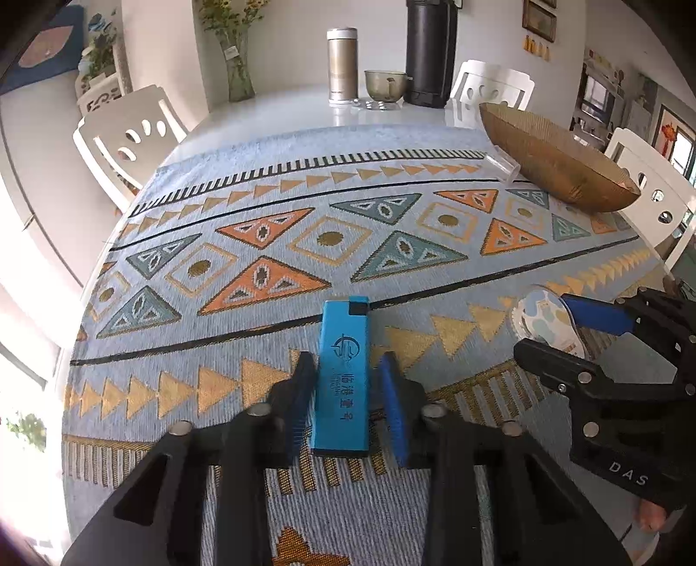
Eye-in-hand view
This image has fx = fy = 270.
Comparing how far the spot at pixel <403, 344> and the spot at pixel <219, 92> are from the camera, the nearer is the spot at pixel <403, 344>.
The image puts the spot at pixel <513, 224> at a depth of 205 millimetres.
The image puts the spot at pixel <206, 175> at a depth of 275 millimetres.
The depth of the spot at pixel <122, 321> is 144 millimetres.
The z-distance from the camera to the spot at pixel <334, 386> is 111 millimetres.
